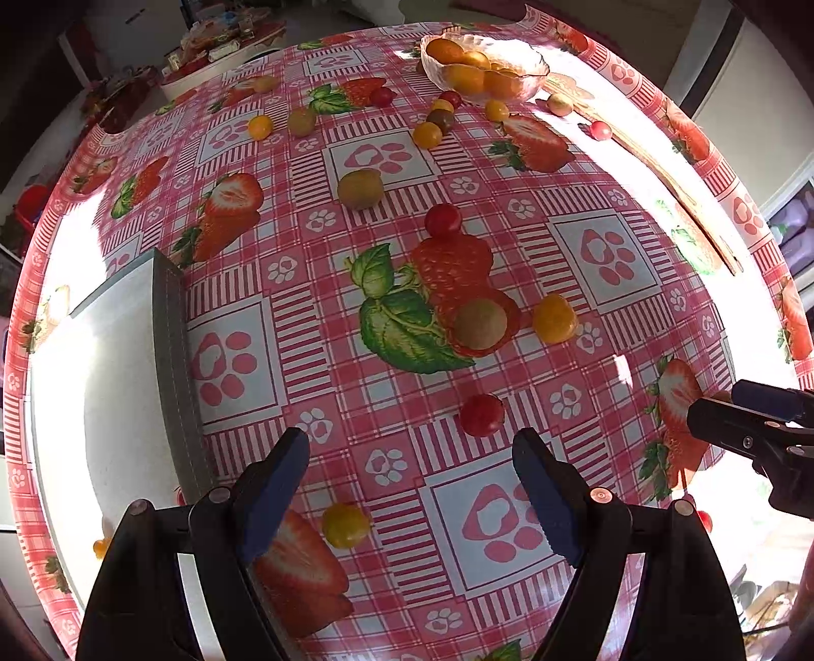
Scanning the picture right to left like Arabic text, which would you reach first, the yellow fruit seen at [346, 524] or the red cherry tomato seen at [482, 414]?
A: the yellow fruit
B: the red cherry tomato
B

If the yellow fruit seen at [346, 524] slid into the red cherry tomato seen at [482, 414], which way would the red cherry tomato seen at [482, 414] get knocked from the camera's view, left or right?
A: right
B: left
A

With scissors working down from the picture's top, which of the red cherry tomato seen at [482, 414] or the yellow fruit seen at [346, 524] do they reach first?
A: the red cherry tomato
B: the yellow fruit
A

